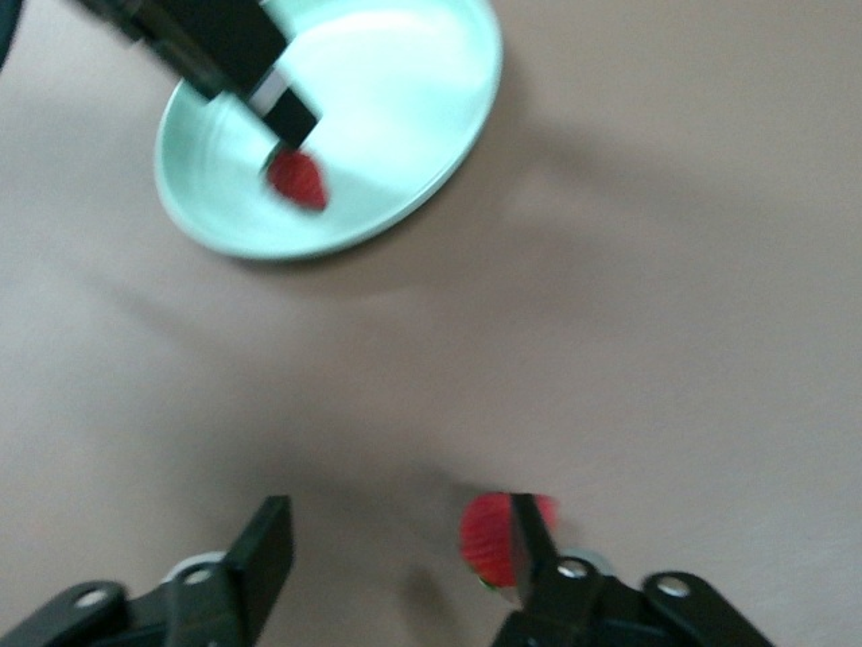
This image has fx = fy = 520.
Q1. Which direction in the image, down or up, should the small red strawberry at <294, 175> be moved toward the round pale mint-green plate at <399, 74>?
A1. Up.

Q2. hey, quick one: which side does the small red strawberry at <294, 175> need to scoot toward to be centred horizontally in the picture?
A2. Right.

Q3. Does the small red strawberry at <294, 175> exceed the width that fits between gripper fingers opened to 0.7 inches?
A3. Yes.

